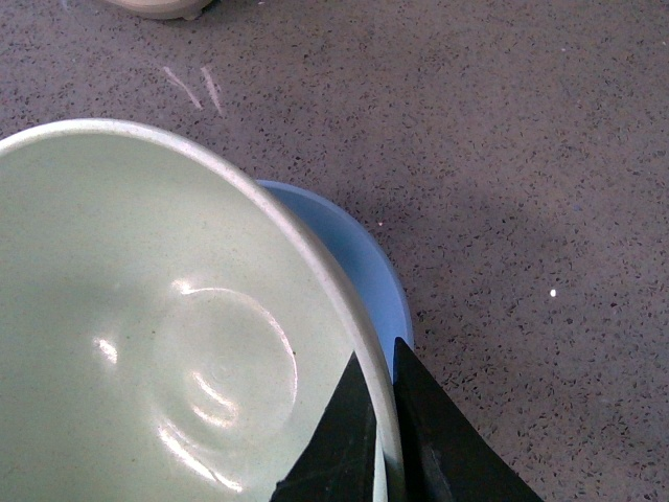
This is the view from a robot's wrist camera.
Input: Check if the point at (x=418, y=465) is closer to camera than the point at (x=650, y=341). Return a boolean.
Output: True
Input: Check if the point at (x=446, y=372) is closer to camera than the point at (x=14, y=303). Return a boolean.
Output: False
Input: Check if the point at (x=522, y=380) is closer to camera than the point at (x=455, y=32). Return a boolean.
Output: True
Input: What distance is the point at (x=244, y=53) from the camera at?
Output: 25.9 cm
